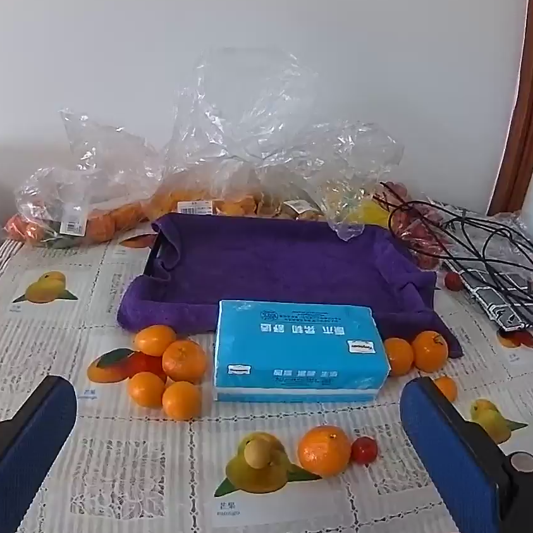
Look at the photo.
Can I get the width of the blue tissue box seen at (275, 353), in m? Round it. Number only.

0.09

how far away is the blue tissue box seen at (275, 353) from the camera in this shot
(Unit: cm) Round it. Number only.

32

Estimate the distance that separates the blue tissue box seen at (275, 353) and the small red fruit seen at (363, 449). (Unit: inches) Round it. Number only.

5

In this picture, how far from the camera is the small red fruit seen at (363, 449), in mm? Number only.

291

